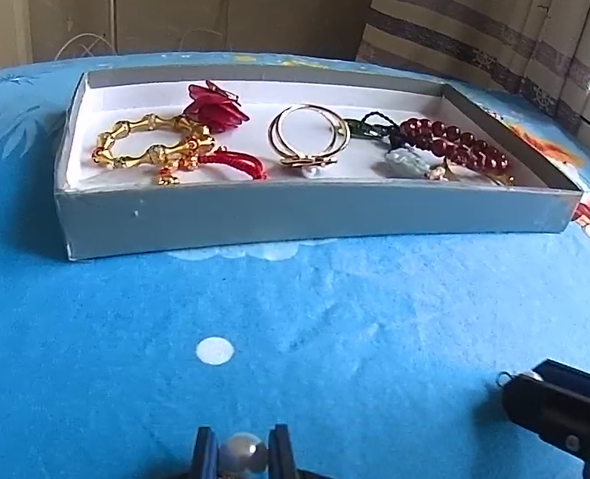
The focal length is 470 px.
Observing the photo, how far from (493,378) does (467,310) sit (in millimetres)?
36

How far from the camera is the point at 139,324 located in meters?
0.157

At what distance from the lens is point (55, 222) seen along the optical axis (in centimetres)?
19.6

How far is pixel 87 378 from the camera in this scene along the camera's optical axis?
13.5 cm

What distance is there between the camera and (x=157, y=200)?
17.1 centimetres

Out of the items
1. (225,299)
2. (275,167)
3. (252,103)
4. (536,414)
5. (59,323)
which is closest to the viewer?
(536,414)

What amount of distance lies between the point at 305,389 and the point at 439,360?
0.185 feet

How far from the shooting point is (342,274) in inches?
7.76

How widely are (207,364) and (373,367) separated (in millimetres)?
58

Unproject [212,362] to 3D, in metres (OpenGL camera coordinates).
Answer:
(-0.028, -0.041, -0.150)

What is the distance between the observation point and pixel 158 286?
0.173 meters

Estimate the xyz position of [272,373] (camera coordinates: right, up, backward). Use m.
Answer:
(-0.007, -0.044, -0.150)

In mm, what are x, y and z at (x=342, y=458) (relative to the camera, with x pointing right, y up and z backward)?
(16, -65, -129)

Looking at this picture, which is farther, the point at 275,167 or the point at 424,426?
the point at 275,167

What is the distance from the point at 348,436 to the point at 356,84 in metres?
0.286

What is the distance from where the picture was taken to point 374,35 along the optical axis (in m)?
0.717

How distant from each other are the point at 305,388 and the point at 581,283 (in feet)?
0.611

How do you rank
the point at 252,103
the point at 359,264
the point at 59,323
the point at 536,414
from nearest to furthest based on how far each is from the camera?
the point at 536,414 → the point at 59,323 → the point at 359,264 → the point at 252,103

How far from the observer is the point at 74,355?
14.1 centimetres

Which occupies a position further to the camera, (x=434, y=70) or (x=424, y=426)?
(x=434, y=70)

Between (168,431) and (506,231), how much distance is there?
213mm

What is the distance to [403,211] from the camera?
215mm

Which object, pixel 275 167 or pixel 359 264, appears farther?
pixel 275 167
